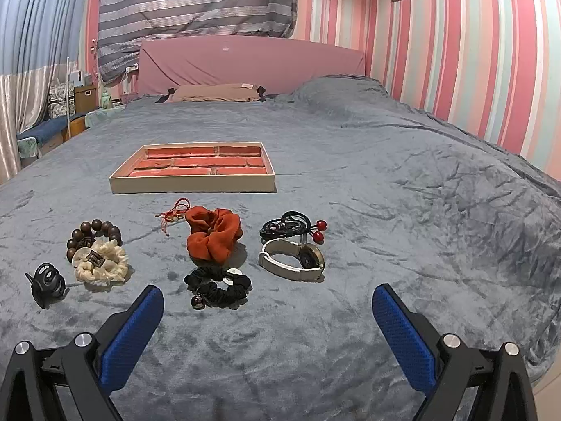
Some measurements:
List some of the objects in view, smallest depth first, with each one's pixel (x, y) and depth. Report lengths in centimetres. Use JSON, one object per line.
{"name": "black scrunchie", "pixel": [215, 296], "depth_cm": 25.3}
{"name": "cream scrunchie", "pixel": [115, 268], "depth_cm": 26.6}
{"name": "orange scrunchie", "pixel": [213, 235], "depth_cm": 29.4}
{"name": "white wristwatch", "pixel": [312, 260], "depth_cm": 31.3}
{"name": "brown wooden bead bracelet", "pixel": [84, 236], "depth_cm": 32.0}
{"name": "red string bracelet", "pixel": [178, 212], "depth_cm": 39.1}
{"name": "black hair tie", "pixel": [291, 224], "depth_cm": 39.2}
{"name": "shallow compartment box", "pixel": [235, 166], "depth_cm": 58.9}
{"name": "beige pillow", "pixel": [235, 92], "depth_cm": 176.1}

